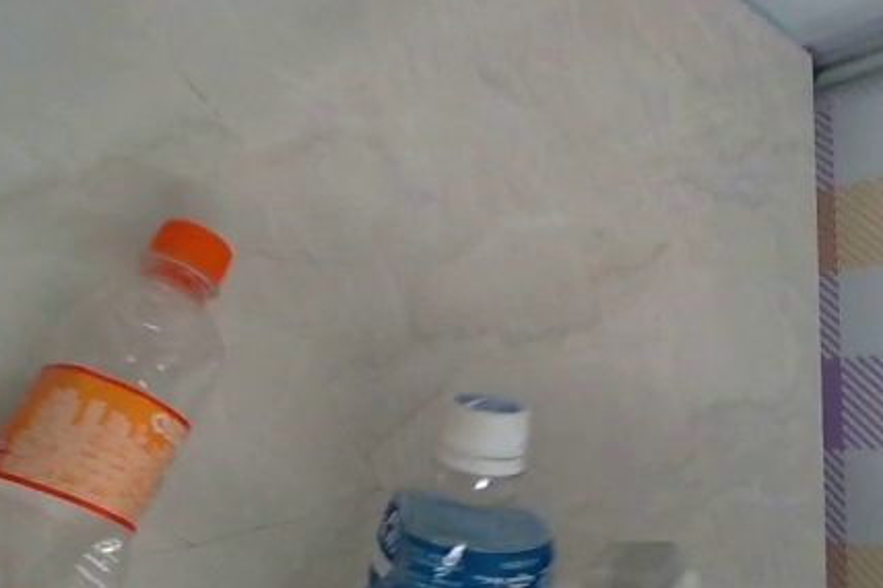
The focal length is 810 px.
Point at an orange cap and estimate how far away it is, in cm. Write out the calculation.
Pixel: (184, 242)
Edges: (159, 229), (227, 265)
Size in the image = √((227 - 159)² + (265 - 229)²) = 77 px
Real size ≈ 2.8 cm
Depth = focal length × real size / size in the image = 810 × 2.8 / 77 = 29.5 cm
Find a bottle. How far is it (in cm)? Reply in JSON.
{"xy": [463, 558], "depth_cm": 25.9}
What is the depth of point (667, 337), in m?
0.571
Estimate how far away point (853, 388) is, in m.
0.773
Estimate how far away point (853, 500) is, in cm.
75.5
